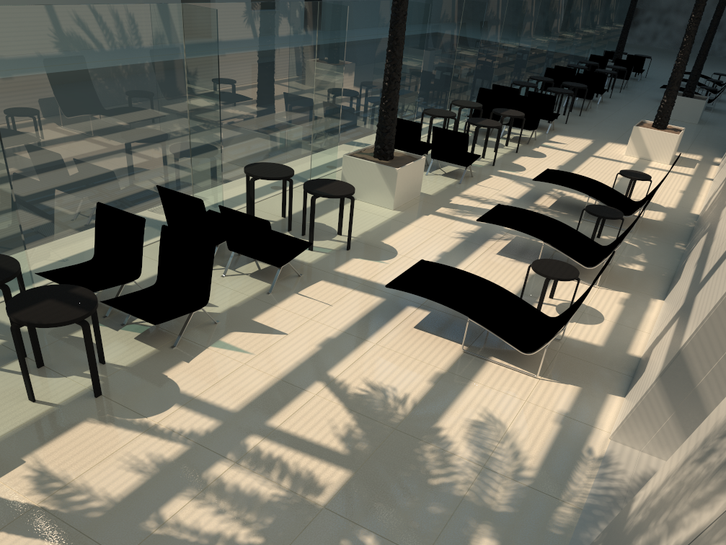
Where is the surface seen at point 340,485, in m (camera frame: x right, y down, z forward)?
(-0.17, 1.61, 4.59)

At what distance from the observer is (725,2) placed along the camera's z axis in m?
18.9

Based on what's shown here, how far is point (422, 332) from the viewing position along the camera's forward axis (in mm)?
6857

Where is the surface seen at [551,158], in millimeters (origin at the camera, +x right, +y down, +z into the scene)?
(4094, -2400, 14312)

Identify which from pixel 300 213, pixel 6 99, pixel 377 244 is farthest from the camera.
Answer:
pixel 300 213

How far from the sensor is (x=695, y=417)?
500 cm

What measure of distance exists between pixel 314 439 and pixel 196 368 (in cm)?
148

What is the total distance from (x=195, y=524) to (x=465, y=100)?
1267cm

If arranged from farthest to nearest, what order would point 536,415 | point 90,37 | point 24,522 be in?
point 90,37 → point 536,415 → point 24,522

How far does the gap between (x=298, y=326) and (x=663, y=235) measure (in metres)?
6.86

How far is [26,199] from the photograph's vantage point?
6.60 metres

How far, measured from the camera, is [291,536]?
409 centimetres

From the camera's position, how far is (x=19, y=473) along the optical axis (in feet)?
14.4

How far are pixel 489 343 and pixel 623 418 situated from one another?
1.75m

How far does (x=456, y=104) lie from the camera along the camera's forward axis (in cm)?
1453

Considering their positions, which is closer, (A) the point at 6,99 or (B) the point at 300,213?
(A) the point at 6,99

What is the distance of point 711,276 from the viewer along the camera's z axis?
5.72 metres

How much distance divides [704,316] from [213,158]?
597 centimetres

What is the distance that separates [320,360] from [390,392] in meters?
0.82

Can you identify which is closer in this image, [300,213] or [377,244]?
[377,244]

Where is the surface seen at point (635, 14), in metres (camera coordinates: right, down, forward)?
(16.50, -15.33, 41.57)

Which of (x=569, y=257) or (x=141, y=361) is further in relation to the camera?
(x=569, y=257)

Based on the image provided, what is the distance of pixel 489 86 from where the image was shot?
58.1 ft
